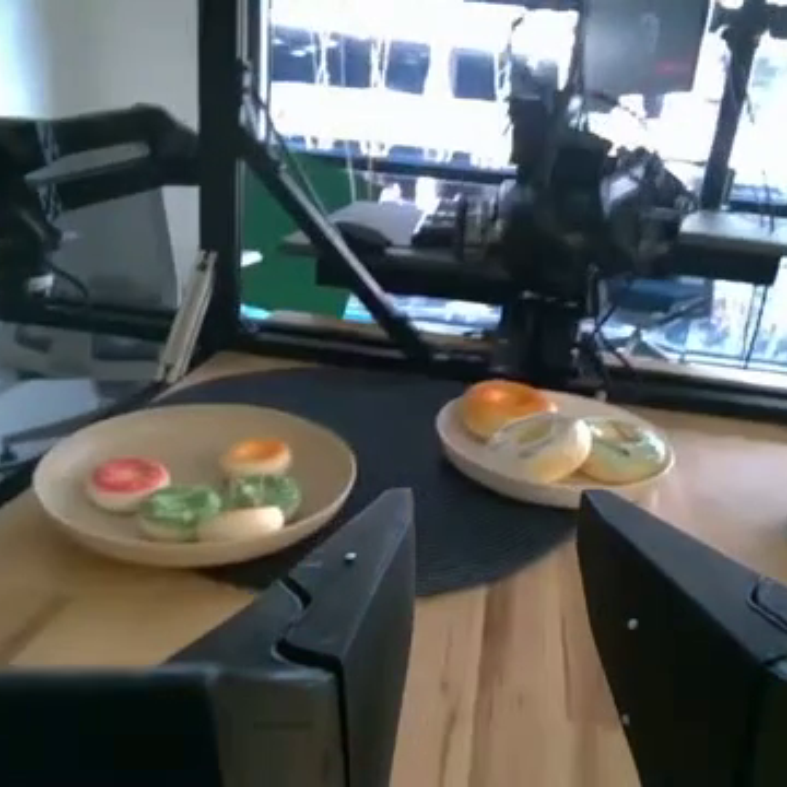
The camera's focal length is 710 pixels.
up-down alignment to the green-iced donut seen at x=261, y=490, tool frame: 6 in down.
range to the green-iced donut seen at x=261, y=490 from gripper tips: 14 in.
